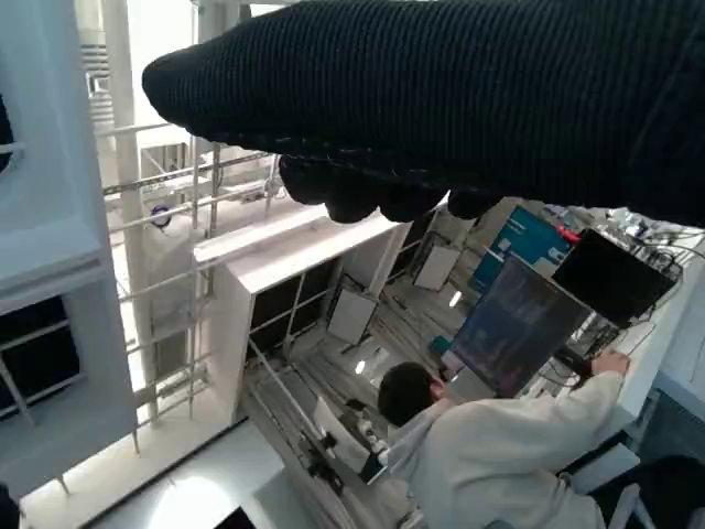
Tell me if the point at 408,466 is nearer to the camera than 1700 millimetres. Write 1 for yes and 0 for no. 1
